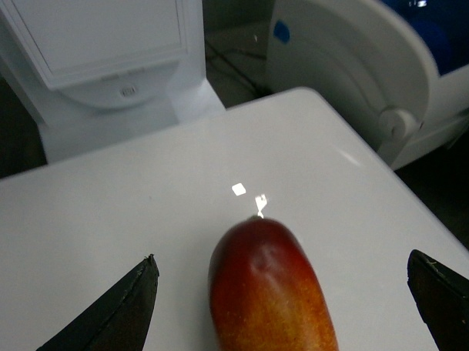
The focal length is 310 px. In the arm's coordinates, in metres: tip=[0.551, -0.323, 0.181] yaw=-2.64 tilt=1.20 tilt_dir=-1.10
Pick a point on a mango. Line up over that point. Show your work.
Mango: pixel (269, 309)
Spot straight below the gripper: (266, 312)
Error right in the picture ≈ 0.002 m
Error up in the picture ≈ 0.001 m
Picture right, in the arm's axes = (cos(yaw), sin(yaw)) = (cos(-2.64), sin(-2.64)) = (-0.877, -0.481)
Picture up, in the arm's axes = (-sin(yaw), cos(yaw)) = (0.481, -0.877)
Move = error right · picture right + error up · picture up = 0.002 · (-0.877, -0.481) + 0.001 · (0.481, -0.877) = (-0.001, -0.002) m
Goal = tip + move = (0.551, -0.323) + (-0.001, -0.002) = (0.550, -0.325) m
Length of the move = √((-0.001)² + (-0.002)²) = 0.002 m
Lined up before moving (within 0.02 m)? 0.002 < 0.02, so yes
